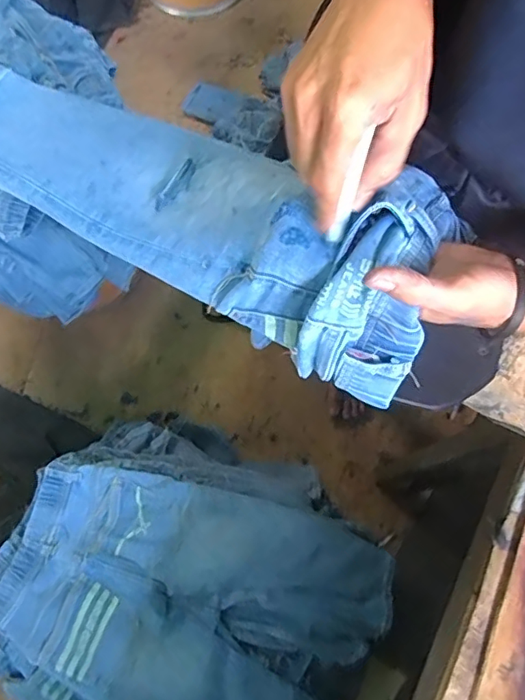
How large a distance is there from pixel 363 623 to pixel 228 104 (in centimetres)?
127.2

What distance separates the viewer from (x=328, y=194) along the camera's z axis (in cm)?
32.6

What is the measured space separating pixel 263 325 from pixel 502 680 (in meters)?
0.32

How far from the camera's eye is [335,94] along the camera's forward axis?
0.940ft

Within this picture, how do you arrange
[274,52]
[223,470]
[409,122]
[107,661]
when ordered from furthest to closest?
[274,52] > [223,470] > [107,661] > [409,122]

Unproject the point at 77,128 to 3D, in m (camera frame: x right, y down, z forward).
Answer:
(-0.186, -0.222, 0.532)

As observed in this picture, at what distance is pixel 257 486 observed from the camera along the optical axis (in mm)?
903

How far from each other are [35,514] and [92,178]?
0.57 metres

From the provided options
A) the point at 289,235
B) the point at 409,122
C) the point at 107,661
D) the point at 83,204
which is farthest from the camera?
the point at 107,661

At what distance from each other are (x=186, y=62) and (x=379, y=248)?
1.43 meters

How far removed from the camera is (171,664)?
78.1cm

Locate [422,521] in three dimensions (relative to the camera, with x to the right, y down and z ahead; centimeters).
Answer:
(36.0, 38.5, 126.2)

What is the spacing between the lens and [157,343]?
4.453ft

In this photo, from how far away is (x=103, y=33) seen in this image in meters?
1.56

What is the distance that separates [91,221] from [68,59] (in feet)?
1.98

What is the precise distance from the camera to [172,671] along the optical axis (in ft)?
2.55

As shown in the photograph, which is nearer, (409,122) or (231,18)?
(409,122)

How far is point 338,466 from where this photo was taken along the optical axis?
124.4 cm

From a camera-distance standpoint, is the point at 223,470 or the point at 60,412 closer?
the point at 223,470

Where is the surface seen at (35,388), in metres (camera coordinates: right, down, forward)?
(-0.561, 0.094, 1.325)

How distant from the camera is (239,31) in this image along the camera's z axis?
5.115 feet

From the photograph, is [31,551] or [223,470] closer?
[31,551]

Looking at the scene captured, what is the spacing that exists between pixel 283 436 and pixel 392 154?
39.48 inches
